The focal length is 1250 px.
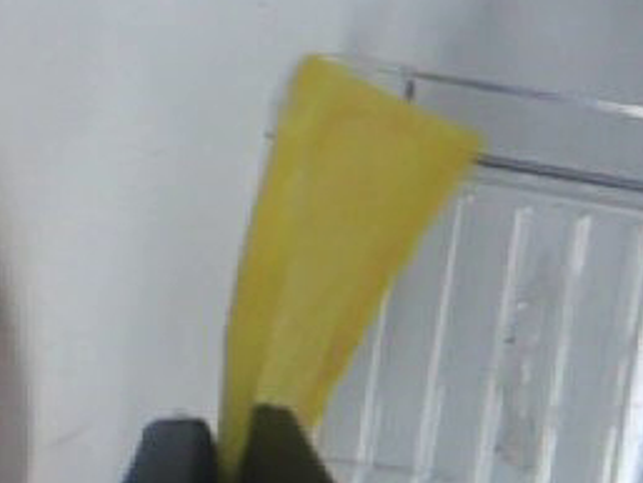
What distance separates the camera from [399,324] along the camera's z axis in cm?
24.6

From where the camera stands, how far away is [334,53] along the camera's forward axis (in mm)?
238

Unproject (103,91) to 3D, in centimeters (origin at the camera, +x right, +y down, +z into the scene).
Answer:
(-4.2, -2.9, 23.8)

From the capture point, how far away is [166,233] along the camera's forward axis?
9.54 inches

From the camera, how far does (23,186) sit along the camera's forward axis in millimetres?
240

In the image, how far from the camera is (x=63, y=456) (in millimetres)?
248

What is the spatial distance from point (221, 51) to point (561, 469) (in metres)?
0.10

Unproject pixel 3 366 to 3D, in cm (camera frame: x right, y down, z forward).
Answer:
(-6.3, 2.5, 24.5)

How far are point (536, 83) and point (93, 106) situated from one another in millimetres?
85

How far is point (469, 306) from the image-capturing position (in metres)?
0.25

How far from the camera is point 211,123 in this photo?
0.787 ft

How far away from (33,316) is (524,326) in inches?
3.76

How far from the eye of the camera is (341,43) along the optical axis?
23.9cm

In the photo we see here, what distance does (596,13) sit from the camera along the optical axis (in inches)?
9.47

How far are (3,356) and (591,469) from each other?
0.12m

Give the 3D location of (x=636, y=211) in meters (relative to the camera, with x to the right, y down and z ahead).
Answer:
(0.059, -0.006, 0.246)

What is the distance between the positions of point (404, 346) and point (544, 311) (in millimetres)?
28

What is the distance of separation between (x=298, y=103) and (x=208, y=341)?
50mm
